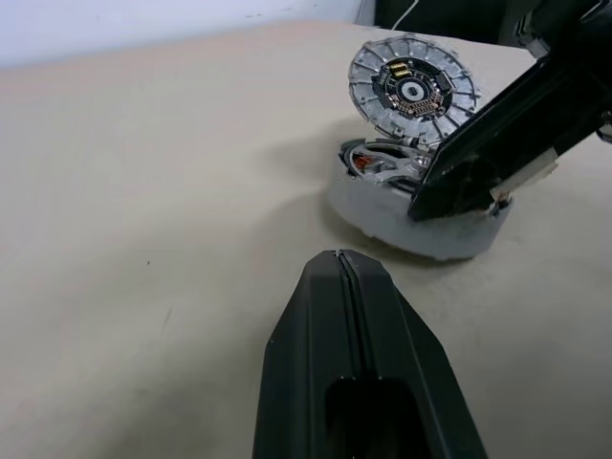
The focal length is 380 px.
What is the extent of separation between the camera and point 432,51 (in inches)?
8.55

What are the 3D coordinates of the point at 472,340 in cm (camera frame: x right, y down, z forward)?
(6.4, 4.2, 14.3)

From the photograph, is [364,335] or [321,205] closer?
[364,335]

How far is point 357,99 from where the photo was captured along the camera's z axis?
0.210 metres

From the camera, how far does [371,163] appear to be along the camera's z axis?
18.3cm

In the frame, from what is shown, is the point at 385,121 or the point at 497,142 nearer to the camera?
the point at 497,142

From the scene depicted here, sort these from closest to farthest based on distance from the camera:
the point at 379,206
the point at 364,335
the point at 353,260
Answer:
the point at 364,335 → the point at 353,260 → the point at 379,206

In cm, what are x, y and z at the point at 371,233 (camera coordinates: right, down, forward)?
(2.9, 0.2, 16.9)

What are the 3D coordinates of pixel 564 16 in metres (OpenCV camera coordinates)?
(0.087, -0.072, 0.126)

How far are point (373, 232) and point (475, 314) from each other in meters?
0.054

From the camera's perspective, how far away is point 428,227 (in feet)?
0.541

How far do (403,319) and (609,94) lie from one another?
4.74 inches

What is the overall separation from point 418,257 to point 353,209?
4.0 centimetres

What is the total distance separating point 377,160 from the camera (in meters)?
0.185

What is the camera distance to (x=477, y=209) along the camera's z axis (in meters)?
0.157

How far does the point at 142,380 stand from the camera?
0.133m

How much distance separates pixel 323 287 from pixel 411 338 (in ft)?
0.061

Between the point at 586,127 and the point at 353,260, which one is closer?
the point at 353,260

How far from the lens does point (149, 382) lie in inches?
5.20

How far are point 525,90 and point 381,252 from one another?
0.088 meters

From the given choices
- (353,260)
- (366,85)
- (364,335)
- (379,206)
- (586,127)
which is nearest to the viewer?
(364,335)

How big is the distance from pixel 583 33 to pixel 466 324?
0.109 meters

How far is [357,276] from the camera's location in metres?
0.075
